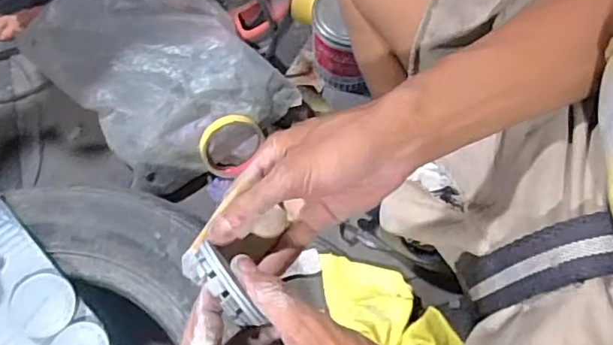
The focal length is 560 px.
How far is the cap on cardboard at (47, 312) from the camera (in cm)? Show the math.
Edges: (20, 327), (70, 284)
Physical size ~ 6.5 cm
Apparent size = sqrt((70 - 20)**2 + (327 - 284)**2) = 66 px
Distance from the camera = focal length * physical size / apparent size = 560 * 6.5 / 66 = 55.2 cm
